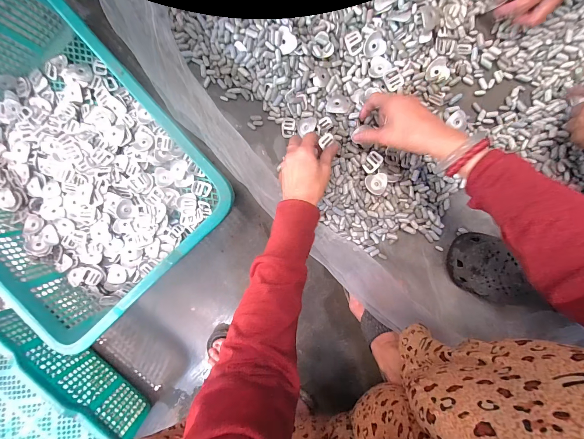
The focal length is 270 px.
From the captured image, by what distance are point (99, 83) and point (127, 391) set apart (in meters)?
0.570

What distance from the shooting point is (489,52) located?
432 mm

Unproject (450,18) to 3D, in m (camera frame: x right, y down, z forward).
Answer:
(0.243, -0.307, 0.416)

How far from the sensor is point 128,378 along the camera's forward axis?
1.798ft

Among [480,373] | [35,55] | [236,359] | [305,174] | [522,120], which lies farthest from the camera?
[35,55]

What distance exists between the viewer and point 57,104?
18.78 inches

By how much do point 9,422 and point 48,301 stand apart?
351 millimetres

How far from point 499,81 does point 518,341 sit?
1.387 ft

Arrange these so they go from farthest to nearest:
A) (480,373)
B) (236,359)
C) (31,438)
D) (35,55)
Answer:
(31,438), (35,55), (236,359), (480,373)

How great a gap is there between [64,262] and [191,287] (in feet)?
0.706

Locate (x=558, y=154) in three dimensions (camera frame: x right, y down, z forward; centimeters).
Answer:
(41.5, -10.1, 42.3)

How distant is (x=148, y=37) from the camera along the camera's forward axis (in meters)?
0.409

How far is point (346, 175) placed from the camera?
0.453m

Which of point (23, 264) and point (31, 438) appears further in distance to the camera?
point (31, 438)

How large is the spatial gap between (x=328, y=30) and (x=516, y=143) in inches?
13.52

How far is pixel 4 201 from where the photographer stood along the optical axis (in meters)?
0.478

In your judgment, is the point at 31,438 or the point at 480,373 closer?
the point at 480,373

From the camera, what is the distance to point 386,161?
0.436 m

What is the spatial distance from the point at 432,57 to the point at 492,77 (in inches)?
4.18

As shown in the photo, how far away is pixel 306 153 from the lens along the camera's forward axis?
1.220 feet

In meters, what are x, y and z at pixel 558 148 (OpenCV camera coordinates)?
(0.416, -0.111, 0.424)

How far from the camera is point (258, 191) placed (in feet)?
1.358

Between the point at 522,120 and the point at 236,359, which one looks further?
the point at 522,120
